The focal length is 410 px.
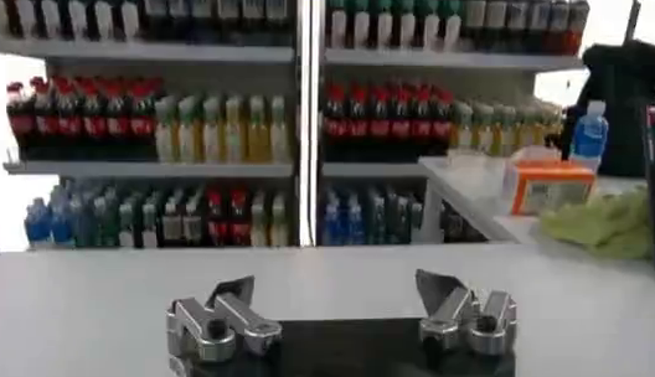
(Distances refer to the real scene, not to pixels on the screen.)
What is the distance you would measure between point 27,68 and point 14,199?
2.329ft

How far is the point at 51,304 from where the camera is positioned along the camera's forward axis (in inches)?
18.28

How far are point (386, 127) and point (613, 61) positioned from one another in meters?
0.656

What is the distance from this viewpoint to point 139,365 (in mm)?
378

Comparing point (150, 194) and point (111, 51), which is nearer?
point (111, 51)

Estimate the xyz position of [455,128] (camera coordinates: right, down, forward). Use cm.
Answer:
(43.4, -20.2, 138.9)

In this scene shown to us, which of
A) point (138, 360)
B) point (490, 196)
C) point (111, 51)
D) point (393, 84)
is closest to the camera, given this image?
point (138, 360)

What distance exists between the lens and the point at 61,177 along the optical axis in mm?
1635

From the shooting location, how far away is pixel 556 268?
0.586 meters

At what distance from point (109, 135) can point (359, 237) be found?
0.875m

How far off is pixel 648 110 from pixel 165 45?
46.70 inches

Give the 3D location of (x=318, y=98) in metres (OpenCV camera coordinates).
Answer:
(-0.026, -0.257, 1.187)

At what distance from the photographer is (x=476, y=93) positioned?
5.579 feet

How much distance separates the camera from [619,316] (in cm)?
47.5

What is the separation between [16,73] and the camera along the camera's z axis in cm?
177.1

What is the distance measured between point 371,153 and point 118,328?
1073mm

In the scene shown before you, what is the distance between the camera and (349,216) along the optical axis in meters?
1.406

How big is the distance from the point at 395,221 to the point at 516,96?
0.769 meters

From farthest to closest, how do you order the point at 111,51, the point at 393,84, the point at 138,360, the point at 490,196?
the point at 393,84, the point at 111,51, the point at 490,196, the point at 138,360

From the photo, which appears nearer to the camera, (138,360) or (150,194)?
(138,360)

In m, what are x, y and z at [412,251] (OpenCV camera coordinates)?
(0.129, 0.095, 0.623)

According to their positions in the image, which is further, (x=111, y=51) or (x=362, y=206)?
(x=362, y=206)

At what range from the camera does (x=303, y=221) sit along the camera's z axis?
1.285 metres
